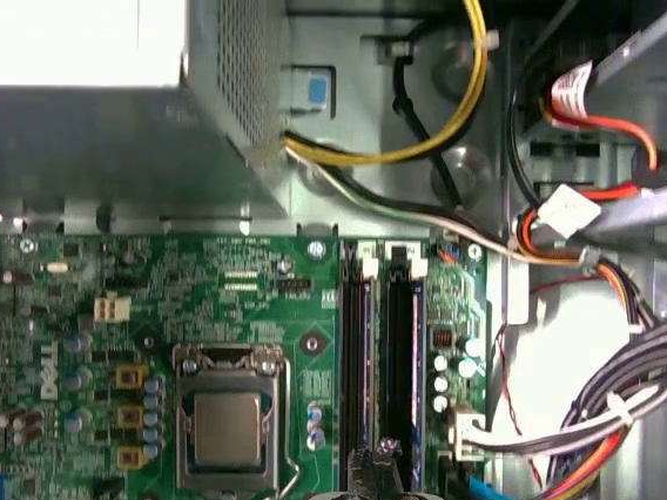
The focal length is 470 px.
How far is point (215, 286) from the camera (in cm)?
21.4
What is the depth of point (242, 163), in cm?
12.2
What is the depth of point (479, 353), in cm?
20.8
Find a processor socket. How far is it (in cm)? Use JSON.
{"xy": [226, 426], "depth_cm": 20.8}
